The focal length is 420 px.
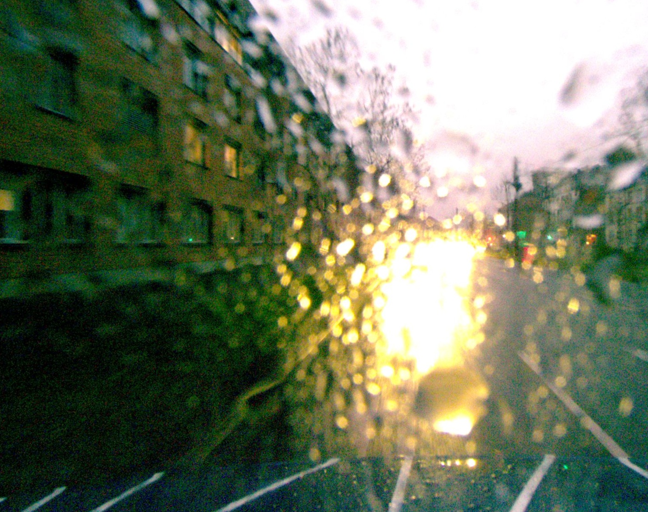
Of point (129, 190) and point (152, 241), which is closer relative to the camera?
point (129, 190)

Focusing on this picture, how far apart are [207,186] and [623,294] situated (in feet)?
57.3

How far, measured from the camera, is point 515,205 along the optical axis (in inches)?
1469

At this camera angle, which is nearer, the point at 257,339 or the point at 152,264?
the point at 257,339

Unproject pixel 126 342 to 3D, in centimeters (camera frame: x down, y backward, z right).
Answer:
(128, -701, -281)

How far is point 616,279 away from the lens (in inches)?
533

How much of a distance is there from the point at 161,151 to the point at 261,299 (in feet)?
30.6

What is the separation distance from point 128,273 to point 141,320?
269 inches

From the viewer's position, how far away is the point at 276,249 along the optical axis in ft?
96.5

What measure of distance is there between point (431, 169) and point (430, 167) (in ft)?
2.84

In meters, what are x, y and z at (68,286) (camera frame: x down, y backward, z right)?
(0.81, -13.16, -6.74)

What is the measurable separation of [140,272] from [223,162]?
8.05 meters

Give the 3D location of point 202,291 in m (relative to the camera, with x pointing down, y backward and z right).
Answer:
(1.08, -13.97, -3.52)

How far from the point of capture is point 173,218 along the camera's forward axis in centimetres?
1797

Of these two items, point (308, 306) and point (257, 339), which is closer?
point (257, 339)

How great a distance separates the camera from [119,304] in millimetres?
11466

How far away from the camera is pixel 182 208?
19.2 meters

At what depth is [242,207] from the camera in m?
24.2

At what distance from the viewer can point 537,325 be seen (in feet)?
25.2

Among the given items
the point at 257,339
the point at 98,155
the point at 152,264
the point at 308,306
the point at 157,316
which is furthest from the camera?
the point at 152,264

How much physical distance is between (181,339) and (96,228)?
8649mm

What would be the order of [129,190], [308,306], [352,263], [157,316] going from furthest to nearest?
[352,263], [129,190], [308,306], [157,316]

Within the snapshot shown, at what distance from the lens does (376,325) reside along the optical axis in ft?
28.7
